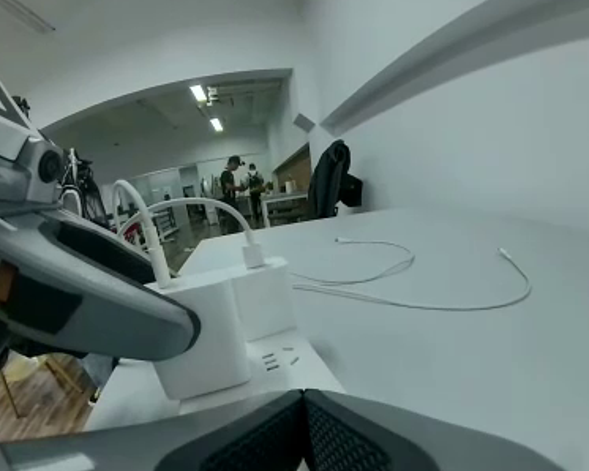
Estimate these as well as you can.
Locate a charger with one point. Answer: [220, 332]
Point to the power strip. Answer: [277, 351]
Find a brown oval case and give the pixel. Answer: No brown oval case visible.
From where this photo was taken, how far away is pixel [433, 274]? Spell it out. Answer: Thirty centimetres.
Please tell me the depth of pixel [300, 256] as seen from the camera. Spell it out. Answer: Forty-seven centimetres.
